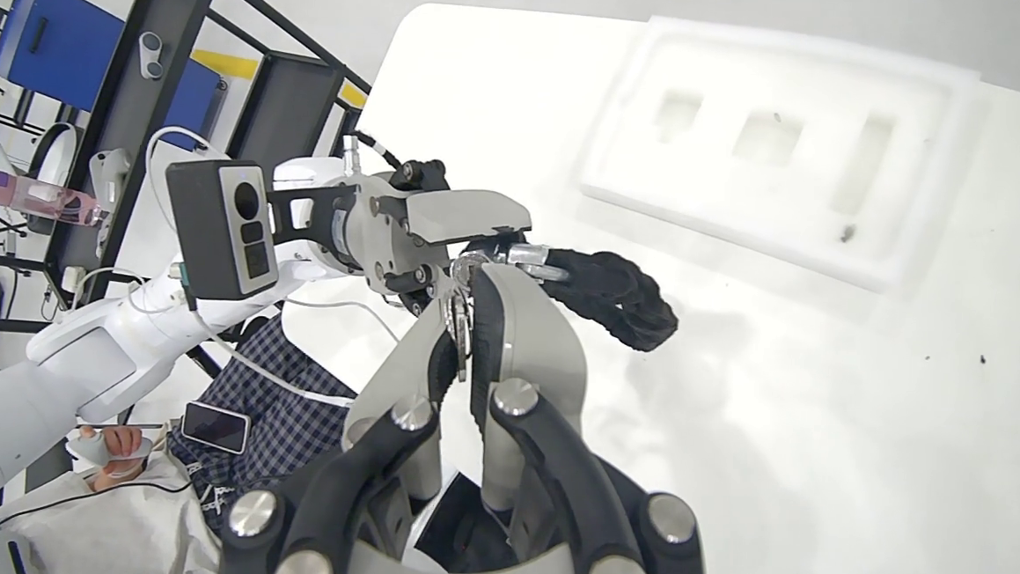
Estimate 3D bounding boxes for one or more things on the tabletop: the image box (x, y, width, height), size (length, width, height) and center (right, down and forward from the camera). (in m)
white foam tray: [582, 17, 397, 274], [0.312, 0.219, 0.038], [0.250, -0.147, 0.425] m

